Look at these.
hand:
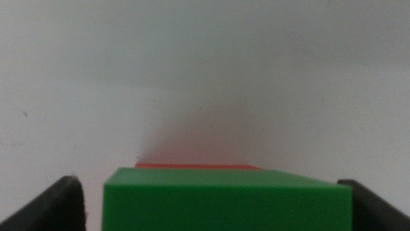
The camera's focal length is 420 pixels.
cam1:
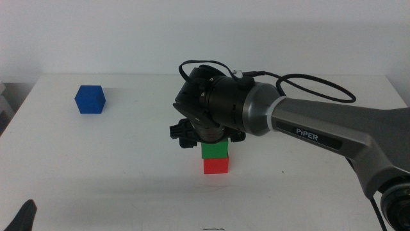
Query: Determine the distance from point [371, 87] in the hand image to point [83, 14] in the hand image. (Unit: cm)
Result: 13.5 cm
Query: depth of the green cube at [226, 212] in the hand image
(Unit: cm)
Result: 9.2 cm
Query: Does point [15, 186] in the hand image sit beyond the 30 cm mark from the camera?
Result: no
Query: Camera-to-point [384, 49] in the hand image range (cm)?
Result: 20.2 cm
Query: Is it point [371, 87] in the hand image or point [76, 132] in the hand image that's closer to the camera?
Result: point [76, 132] in the hand image
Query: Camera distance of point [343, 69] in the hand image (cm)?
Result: 19.9 cm
